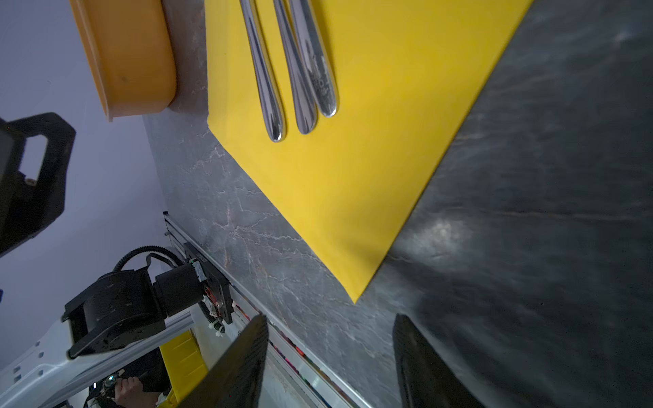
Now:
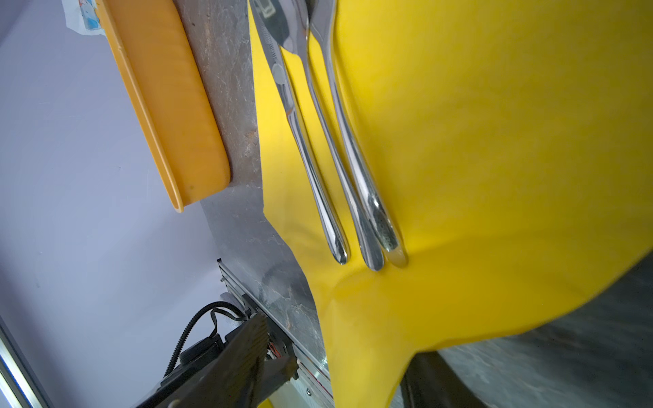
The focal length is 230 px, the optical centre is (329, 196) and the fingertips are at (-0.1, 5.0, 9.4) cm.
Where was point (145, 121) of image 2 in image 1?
out of view
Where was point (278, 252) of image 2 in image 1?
[219, 168]
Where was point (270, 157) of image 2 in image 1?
[214, 36]
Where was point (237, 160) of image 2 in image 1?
[184, 59]
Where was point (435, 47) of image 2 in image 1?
out of view
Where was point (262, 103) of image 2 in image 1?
out of view
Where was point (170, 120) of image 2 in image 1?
out of view
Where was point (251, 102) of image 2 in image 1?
out of view
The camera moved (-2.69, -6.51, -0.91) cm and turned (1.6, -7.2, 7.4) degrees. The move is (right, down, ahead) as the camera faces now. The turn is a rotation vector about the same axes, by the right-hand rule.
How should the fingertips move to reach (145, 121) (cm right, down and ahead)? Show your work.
In image 1: out of view, so can't triangulate
Estimated depth ≈ 23.6 cm
Right of the camera ≈ -19.0 cm
Down from the camera ≈ -7.2 cm
Offset = (right, down, depth) − fingertips = (-19.0, -7.2, 23.6) − (-0.1, 5.0, 9.4) = (-18.9, -12.2, 14.2) cm
Between the fingers? no
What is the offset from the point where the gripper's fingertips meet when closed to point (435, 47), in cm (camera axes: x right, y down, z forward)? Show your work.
In image 1: out of view, so can't triangulate
Estimated depth ≈ 7.5 cm
Right of the camera ≈ 3.5 cm
Down from the camera ≈ -4.6 cm
Offset = (right, down, depth) − fingertips = (3.5, -4.6, 7.5) − (-0.1, 5.0, 9.4) = (3.6, -9.6, -1.9) cm
Between the fingers? no
